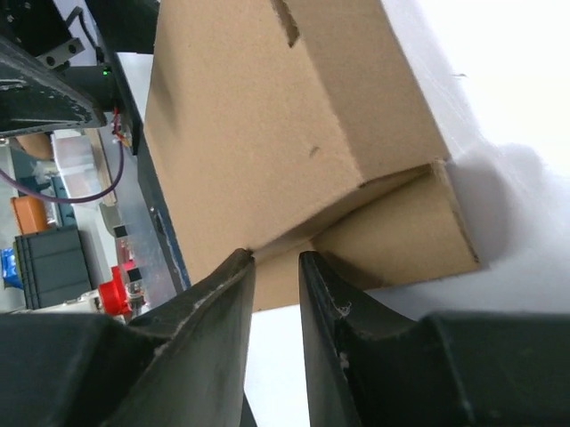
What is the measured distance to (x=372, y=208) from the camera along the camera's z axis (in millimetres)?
118

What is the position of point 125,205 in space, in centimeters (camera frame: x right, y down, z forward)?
(-33.7, -1.0, 74.5)

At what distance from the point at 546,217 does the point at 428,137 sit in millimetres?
33

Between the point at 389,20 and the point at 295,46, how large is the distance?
0.106 ft

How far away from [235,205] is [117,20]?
6.94 inches

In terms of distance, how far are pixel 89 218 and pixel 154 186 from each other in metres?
2.25

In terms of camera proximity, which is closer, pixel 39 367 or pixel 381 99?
pixel 39 367

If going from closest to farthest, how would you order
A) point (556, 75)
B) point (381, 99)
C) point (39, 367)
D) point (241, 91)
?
point (39, 367) → point (556, 75) → point (381, 99) → point (241, 91)

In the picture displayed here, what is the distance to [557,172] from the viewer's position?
0.07m

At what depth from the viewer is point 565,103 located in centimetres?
7.0

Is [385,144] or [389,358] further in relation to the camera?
[385,144]

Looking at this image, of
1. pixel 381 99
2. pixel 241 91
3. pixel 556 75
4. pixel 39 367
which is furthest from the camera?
pixel 241 91

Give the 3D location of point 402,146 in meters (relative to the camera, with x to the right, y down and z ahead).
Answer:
(0.030, -0.016, 0.089)

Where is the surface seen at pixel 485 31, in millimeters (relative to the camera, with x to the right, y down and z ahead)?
(47, -41, 80)

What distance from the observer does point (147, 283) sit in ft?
2.39

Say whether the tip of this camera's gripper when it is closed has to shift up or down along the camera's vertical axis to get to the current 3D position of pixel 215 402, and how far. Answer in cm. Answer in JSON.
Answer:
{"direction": "down", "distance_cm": 1.7}

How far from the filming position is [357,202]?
10.5cm

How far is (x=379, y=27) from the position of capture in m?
0.10

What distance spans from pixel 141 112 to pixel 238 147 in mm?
338

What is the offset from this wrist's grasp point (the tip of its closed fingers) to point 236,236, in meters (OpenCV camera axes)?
(-0.018, -0.008, 0.003)

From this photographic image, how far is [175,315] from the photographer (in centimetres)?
7.4

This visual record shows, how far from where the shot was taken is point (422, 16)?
3.61 inches

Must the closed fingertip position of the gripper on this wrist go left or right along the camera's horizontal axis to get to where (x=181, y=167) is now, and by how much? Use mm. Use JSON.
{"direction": "left", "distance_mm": 56}

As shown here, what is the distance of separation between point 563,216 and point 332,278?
0.188ft

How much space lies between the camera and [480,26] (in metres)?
0.08

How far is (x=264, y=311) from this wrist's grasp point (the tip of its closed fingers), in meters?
0.09
